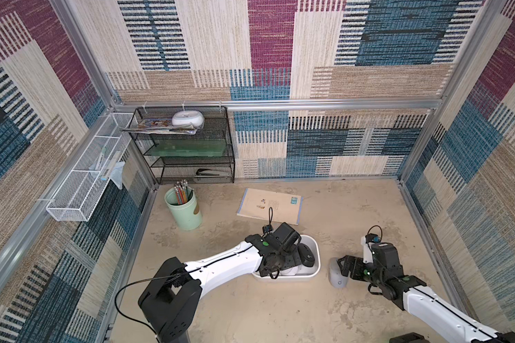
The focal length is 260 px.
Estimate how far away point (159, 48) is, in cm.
81.3
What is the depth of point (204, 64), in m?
0.854
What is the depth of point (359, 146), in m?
1.139
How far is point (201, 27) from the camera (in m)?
0.769
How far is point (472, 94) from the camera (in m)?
0.837
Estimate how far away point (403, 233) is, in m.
1.041
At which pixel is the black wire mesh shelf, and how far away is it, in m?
(201, 158), 1.163 m
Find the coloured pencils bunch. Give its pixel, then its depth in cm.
(183, 193), 97.5 cm
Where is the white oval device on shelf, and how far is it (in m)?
(195, 118), 0.895 m
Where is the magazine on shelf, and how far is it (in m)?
(159, 126), 0.934 m
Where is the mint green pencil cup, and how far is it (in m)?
(188, 216), 1.008 m
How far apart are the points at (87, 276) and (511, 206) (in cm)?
125.1
